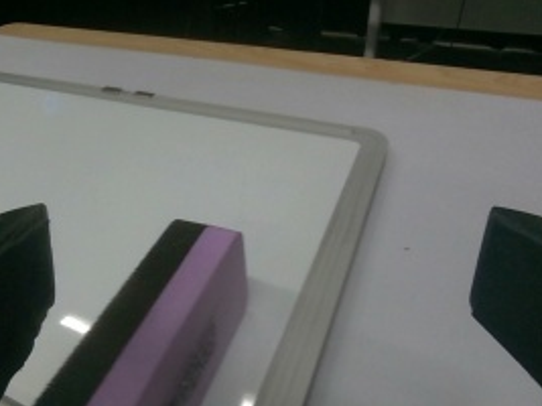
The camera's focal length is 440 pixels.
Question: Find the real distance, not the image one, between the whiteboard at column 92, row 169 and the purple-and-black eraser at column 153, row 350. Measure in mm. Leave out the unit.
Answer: 194

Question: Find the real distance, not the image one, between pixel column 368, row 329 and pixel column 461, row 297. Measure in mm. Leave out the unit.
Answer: 49

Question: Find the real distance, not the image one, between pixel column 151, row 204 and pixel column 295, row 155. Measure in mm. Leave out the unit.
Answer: 100

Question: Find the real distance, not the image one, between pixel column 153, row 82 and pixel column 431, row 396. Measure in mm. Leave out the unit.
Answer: 342

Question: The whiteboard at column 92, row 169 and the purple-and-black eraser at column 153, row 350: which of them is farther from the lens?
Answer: whiteboard

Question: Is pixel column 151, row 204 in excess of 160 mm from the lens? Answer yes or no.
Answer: Yes.

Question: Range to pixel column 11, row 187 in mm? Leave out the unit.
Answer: 271

